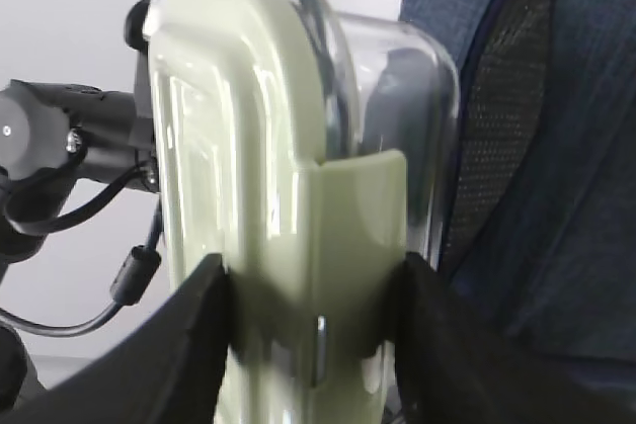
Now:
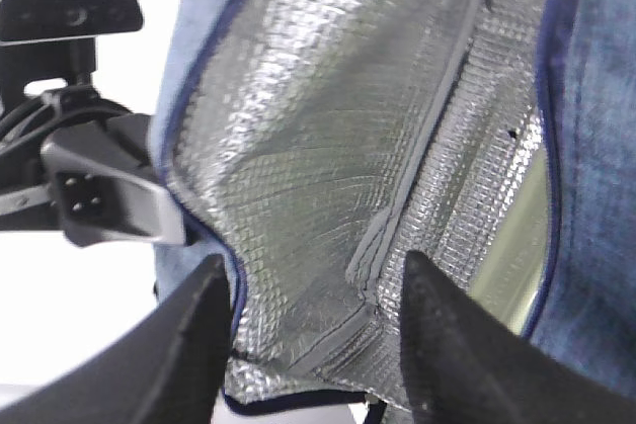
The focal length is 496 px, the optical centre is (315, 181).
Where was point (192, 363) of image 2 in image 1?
on the gripper
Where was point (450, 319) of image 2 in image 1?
on the gripper
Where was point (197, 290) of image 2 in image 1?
on the gripper
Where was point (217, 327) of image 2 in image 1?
on the gripper
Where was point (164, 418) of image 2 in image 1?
on the gripper
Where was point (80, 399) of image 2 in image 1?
on the gripper
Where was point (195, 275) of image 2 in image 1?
on the gripper
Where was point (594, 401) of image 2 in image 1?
on the gripper
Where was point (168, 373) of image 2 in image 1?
on the gripper
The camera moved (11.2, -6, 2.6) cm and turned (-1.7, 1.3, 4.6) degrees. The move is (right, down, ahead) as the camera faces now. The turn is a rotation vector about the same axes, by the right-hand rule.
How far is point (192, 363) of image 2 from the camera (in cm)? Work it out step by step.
Same point in image 1: it moves with the camera, so can't triangulate
Depth ≈ 8.8 cm
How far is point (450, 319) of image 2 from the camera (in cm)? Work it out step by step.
Same point in image 1: it moves with the camera, so can't triangulate
Depth ≈ 8.6 cm
